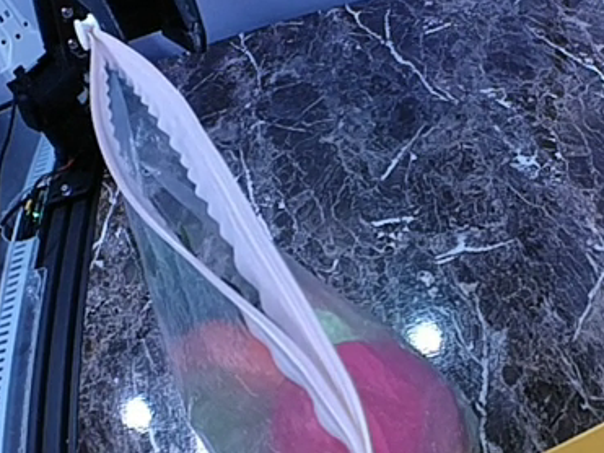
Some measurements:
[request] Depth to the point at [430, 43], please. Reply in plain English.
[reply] The distance between the lens and the point at [430, 43] is 663 mm.
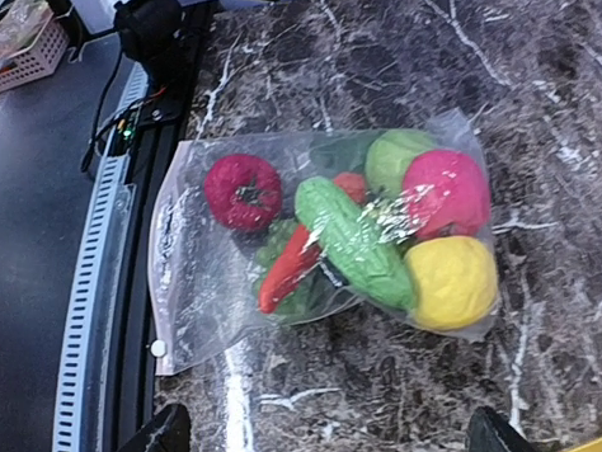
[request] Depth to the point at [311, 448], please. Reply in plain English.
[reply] The distance between the lens and the point at [311, 448] is 339 mm.
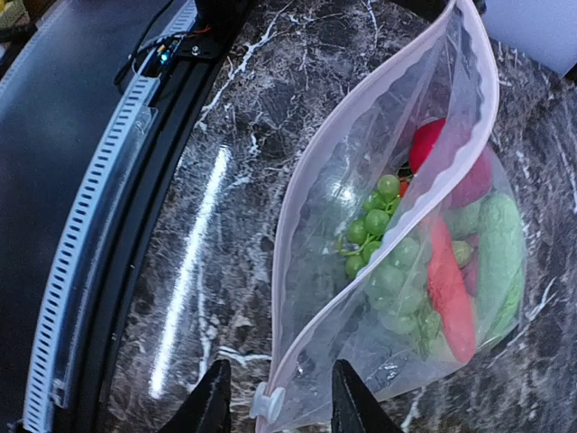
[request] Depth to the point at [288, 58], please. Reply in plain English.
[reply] The distance between the lens and the point at [288, 58] is 404 mm.
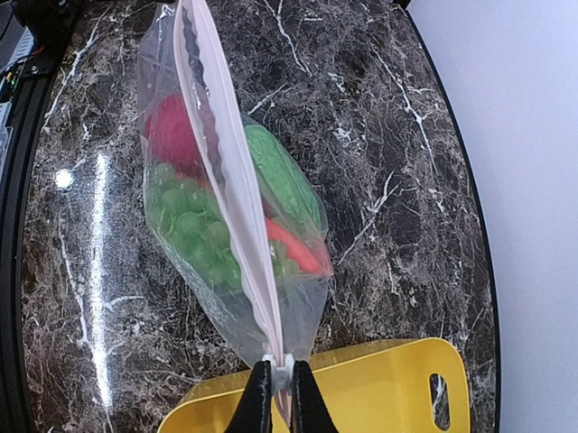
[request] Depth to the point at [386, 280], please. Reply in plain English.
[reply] The distance between the lens and the point at [386, 280] is 396 mm.
